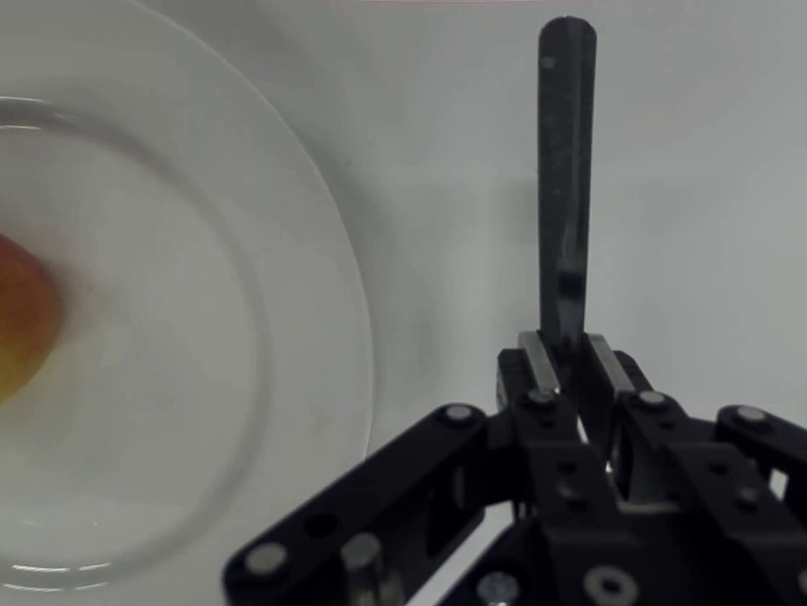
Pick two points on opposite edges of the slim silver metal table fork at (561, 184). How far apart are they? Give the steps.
True size ≈ 1.4 cm
Edges: (538, 184), (589, 185)
Apparent size = √((589 − 538)² + (185 − 184)²) = 51 px
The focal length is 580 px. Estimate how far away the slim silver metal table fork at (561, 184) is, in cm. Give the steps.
Distance = focal length × true size / apparent size = 580 × 1.4 / 51 = 15.9 cm
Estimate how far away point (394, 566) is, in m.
0.094
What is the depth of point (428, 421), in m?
0.117
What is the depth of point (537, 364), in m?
0.143
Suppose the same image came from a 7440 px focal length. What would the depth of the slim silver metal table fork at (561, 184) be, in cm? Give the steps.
Distance = focal length × true size / apparent size = 7440 × 1.4 / 51 = 204.2 cm
